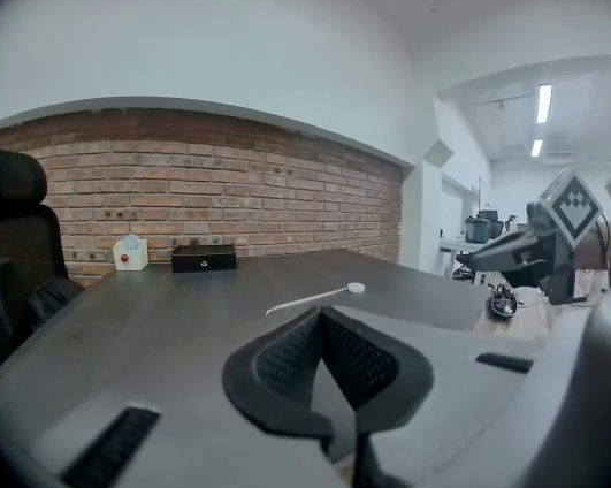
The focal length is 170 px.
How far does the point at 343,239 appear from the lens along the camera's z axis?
1.124 metres

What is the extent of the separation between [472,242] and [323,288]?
1.822 m

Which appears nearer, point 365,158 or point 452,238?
point 365,158

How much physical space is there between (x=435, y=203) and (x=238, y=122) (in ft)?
5.571

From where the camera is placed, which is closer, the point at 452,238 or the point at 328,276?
the point at 328,276

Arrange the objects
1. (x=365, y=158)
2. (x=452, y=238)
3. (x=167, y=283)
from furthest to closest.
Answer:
(x=452, y=238), (x=365, y=158), (x=167, y=283)

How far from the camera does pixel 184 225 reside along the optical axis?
0.692 m

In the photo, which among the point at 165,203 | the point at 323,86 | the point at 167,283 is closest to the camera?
the point at 167,283

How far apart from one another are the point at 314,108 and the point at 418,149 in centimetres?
104.2

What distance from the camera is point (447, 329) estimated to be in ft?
0.946

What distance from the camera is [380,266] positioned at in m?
0.751

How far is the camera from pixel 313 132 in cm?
82.8

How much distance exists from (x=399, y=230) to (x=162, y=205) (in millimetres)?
1680

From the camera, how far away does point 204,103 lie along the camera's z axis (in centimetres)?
52.6

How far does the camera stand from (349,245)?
1157 mm

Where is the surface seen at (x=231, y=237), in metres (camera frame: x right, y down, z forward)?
(-0.350, -0.026, 0.801)

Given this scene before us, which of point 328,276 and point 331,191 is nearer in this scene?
point 328,276

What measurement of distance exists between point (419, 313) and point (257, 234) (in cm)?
74.5

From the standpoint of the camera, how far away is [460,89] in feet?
2.714

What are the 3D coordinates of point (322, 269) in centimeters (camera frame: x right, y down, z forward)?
(7.0, 10.8, 71.5)

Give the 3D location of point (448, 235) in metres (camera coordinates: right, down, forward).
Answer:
(2.171, -0.083, 2.163)

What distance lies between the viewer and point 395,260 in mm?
1463

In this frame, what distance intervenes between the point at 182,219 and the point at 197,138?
36.8 centimetres
